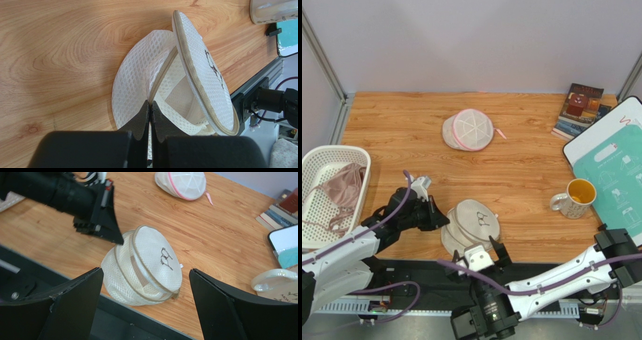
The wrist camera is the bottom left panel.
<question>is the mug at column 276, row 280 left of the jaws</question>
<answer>No</answer>
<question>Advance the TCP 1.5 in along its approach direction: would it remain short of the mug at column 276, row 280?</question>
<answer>Yes</answer>
